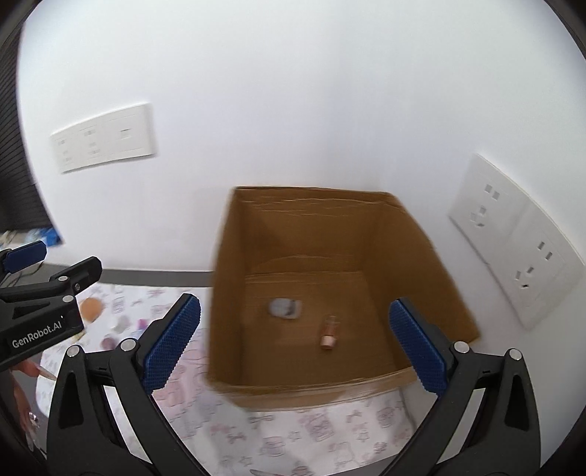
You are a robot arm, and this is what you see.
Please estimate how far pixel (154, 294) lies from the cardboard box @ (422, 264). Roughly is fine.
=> 495 mm
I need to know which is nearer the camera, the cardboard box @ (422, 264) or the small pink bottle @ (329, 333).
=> the cardboard box
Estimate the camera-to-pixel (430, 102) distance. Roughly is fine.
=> 232 mm
